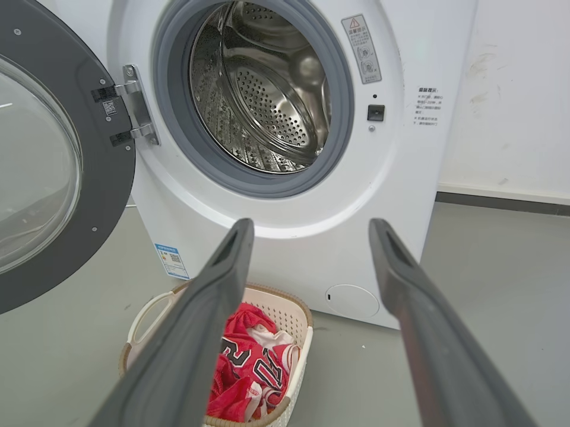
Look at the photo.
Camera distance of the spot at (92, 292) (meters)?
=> Estimated at 0.839m.
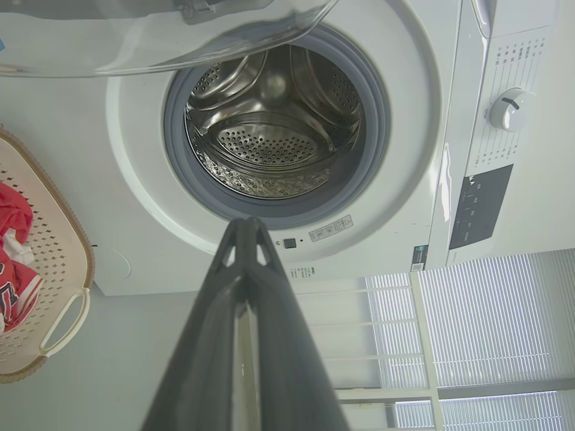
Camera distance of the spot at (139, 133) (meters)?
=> Estimated at 0.437m.
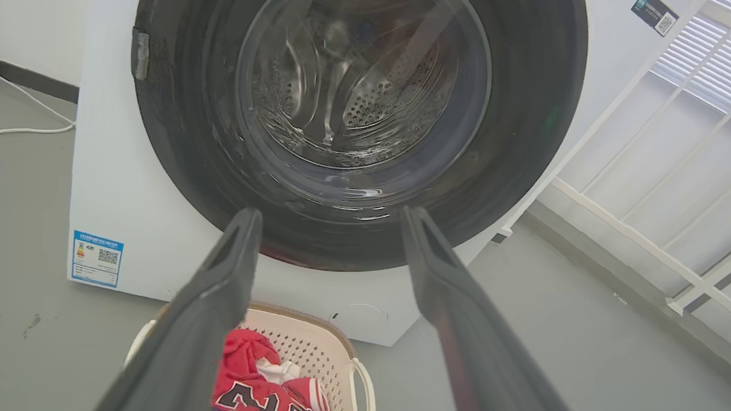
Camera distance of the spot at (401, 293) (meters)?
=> Estimated at 0.650m.
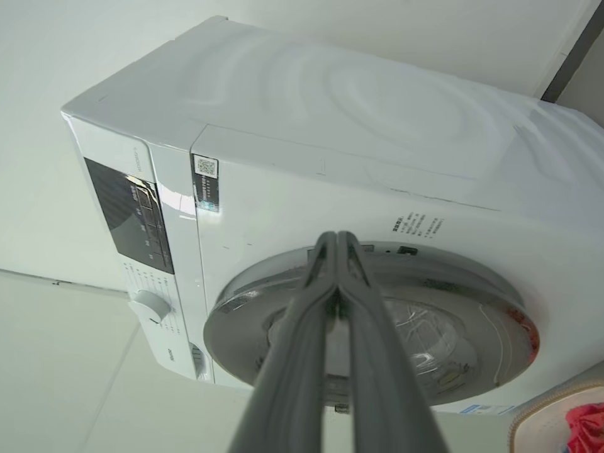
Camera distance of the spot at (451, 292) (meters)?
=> Estimated at 0.320m.
